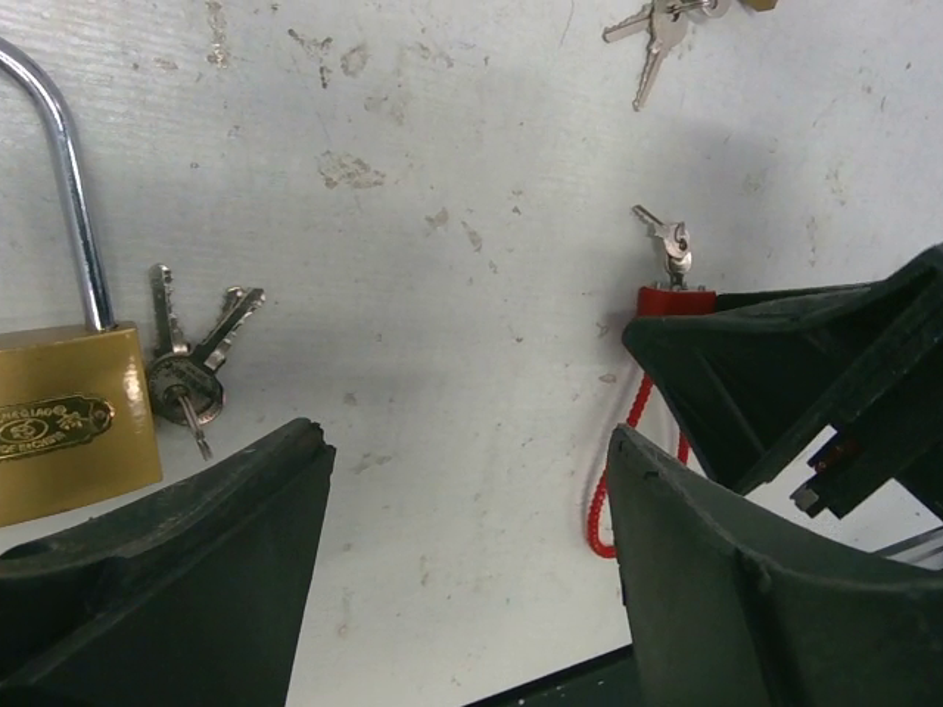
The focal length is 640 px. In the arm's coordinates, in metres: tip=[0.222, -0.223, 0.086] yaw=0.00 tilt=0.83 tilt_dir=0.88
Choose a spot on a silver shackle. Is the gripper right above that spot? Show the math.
Silver shackle: pixel (21, 69)
Spot straight below the gripper: (335, 358)
Offset right in the picture: about -0.073 m
Offset up in the picture: about 0.081 m
Picture right, in the arm's axes = (cos(yaw), sin(yaw)) = (cos(0.00), sin(0.00)) = (1.000, 0.000)
Picture up, in the arm's axes = (-sin(yaw), cos(yaw)) = (0.000, 1.000)
Move = offset right * picture right + offset up * picture up = -0.073 * (1.000, 0.000) + 0.081 * (0.000, 1.000) = (-0.073, 0.081) m
Target = tip + move = (0.222, -0.223) + (-0.073, 0.081) = (0.149, -0.142) m
Length of the move = sqrt((-0.073)^2 + 0.081^2) = 0.109 m
Lined up (within 0.02 m)? 0.109 >= 0.02, so no
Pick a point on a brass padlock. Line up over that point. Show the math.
Brass padlock: pixel (8, 420)
Spot straight below the gripper: (335, 358)
Offset right in the picture: about -0.088 m
Offset up in the picture: about 0.001 m
Picture right, in the arm's axes = (cos(yaw), sin(yaw)) = (cos(0.00), sin(0.00)) = (1.000, 0.000)
Picture up, in the arm's axes = (-sin(yaw), cos(yaw)) = (0.000, 1.000)
Move = offset right * picture right + offset up * picture up = -0.088 * (1.000, 0.000) + 0.001 * (0.000, 1.000) = (-0.088, 0.001) m
Target = tip + move = (0.222, -0.223) + (-0.088, 0.001) = (0.134, -0.222) m
Length of the move = sqrt((-0.088)^2 + 0.001^2) = 0.088 m
Lined up already (within 0.02 m)? 0.088 >= 0.02, so no
